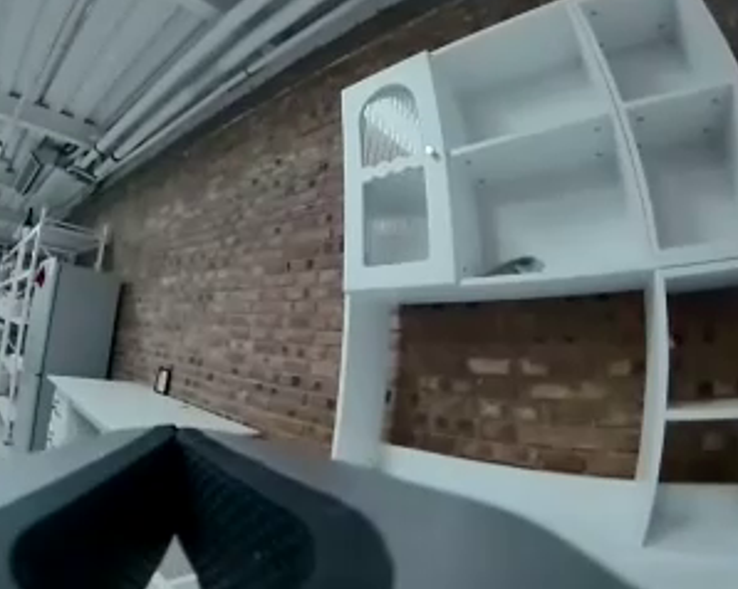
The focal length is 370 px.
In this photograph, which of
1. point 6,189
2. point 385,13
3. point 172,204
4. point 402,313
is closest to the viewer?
point 402,313

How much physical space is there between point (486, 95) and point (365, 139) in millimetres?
439

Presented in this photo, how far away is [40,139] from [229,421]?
3.224m

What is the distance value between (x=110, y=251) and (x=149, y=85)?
1456 millimetres

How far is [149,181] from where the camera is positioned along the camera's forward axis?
7.898ft

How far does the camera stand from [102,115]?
2285 millimetres

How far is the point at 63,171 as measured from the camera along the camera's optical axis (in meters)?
2.435

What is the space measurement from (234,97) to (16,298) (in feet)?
8.717

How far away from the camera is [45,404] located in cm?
174.9

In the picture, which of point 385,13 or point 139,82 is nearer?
point 385,13

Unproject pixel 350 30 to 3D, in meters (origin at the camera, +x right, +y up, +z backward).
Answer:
(0.013, 1.233, -1.606)

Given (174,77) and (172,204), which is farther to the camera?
(172,204)

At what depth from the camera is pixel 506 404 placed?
1.125 metres

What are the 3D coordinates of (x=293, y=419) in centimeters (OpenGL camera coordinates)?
(-26.9, -49.6, -146.1)

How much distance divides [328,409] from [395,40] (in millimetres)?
1506

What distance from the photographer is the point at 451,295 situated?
107.7cm

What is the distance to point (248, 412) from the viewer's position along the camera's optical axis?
1.576 metres

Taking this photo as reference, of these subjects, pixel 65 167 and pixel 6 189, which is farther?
pixel 6 189

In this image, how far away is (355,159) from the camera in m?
1.100

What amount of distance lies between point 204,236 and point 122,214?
1.314 meters

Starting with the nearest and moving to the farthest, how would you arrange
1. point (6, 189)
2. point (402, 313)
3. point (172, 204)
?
point (402, 313) < point (172, 204) < point (6, 189)

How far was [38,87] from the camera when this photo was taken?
1.737 meters

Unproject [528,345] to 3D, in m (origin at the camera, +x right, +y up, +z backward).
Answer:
(0.445, -0.140, -1.122)
